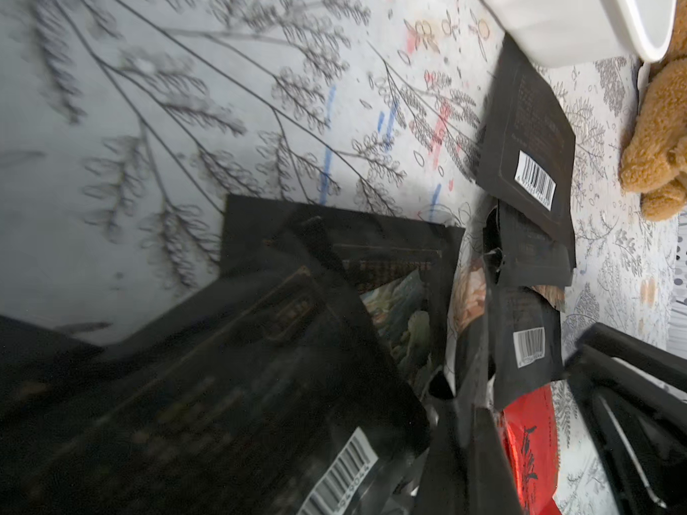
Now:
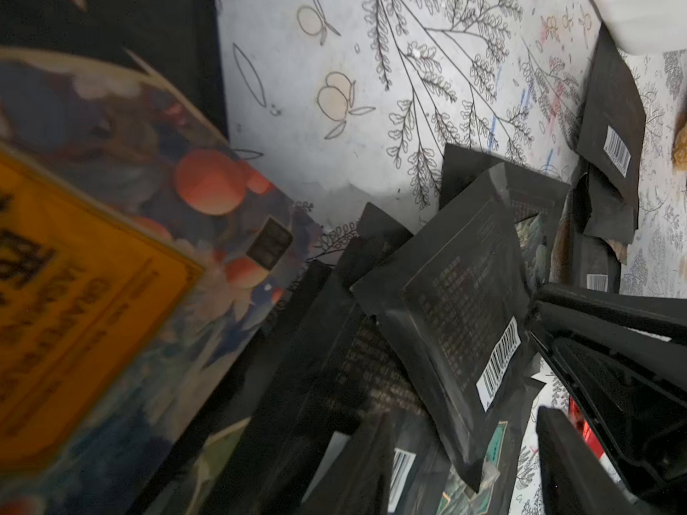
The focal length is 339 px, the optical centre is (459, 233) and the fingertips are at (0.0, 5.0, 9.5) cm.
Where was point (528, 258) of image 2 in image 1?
[391, 336]
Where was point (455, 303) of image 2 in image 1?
[198, 455]
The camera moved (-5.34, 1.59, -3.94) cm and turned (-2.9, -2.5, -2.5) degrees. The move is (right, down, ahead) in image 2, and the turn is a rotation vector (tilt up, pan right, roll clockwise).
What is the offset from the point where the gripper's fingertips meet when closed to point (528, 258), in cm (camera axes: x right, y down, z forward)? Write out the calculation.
In image 1: (391, 336)
Lens distortion: small
Corrected for the turn = (391, 336) rotated by (2.9, 2.5, 2.5) degrees = (403, 314)
Disparity in x = 403 - 528 = -125 px
Pixels from centre = 403 - 459 = -56 px
Depth = (focal length * move right - pixels from centre * move ahead) / disparity = (339 * (-5.34) - (-56) * (-3.94)) / (-125) = (-1810.26 - 220.64) / (-125) = -2030.9 / (-125) = 16.2 cm
Right of the camera = (x - centre x) * depth / focal length = (528 - 459) * 16.2 / 339 = 3.3 cm
Down from the camera = (y - centre y) * depth / focal length = (258 - 233) * 16.2 / 339 = 1.2 cm
Offset = (right, down, depth) - fingertips = (3.3, 1.2, 16.2) - (0.0, 5.0, 9.5) = (3.3, -3.8, 6.7) cm
Between the fingers? no
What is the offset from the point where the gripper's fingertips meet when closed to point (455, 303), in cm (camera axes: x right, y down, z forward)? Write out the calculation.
In image 1: (198, 455)
Lens distortion: small
Corrected for the turn = (198, 455) rotated by (2.9, 2.5, 2.5) degrees = (220, 414)
Disparity in x = 220 - 455 = -235 px
Pixels from centre = 220 - 459 = -239 px
Depth = (focal length * move right - pixels from centre * move ahead) / disparity = (339 * (-5.34) - (-239) * (-3.94)) / (-235) = (-1810.26 - 941.66) / (-235) = -2751.92 / (-235) = 11.7 cm
Right of the camera = (x - centre x) * depth / focal length = (455 - 459) * 11.7 / 339 = -0.1 cm
Down from the camera = (y - centre y) * depth / focal length = (303 - 233) * 11.7 / 339 = 2.4 cm
Offset = (right, down, depth) - fingertips = (-0.1, 2.4, 11.7) - (0.0, 5.0, 9.5) = (-0.1, -2.6, 2.2) cm
Between the fingers? no
